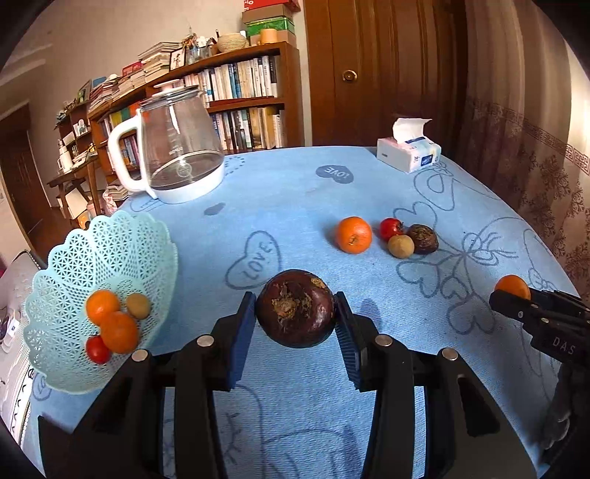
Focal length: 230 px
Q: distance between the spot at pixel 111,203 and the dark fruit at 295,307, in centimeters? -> 217.7 cm
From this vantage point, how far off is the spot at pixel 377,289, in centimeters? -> 20.2 cm
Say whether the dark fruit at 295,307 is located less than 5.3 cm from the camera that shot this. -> No
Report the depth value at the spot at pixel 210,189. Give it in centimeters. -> 36.3 cm
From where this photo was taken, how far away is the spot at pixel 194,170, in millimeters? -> 324 mm
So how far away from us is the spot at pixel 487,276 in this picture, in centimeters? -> 19.1 cm
